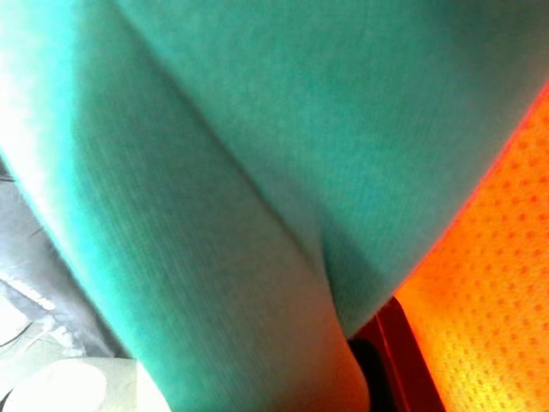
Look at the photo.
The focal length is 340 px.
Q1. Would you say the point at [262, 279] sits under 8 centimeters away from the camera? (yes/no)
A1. Yes.

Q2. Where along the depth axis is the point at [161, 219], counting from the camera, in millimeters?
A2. 41 millimeters.

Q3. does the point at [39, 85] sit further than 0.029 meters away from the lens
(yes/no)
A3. Yes.

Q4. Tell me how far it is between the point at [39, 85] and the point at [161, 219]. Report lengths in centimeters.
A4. 2.6 centimeters.

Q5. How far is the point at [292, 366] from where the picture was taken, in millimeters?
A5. 47 millimeters.

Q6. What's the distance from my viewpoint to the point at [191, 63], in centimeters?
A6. 4.3 centimeters.

